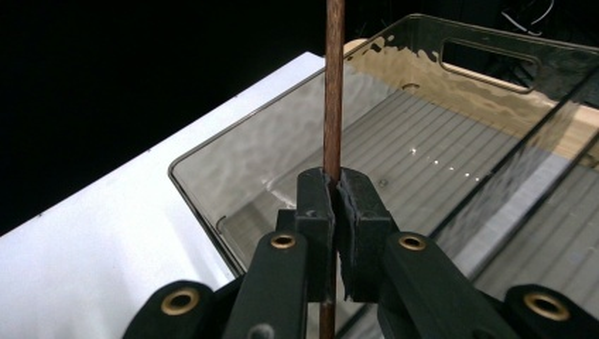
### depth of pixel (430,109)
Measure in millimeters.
~302mm

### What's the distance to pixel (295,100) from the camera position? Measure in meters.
~0.254m

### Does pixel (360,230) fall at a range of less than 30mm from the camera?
no

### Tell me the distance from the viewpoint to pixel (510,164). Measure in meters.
~0.168m

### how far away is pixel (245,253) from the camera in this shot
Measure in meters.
~0.242m

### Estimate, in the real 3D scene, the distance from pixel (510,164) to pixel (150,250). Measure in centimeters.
~27.4cm

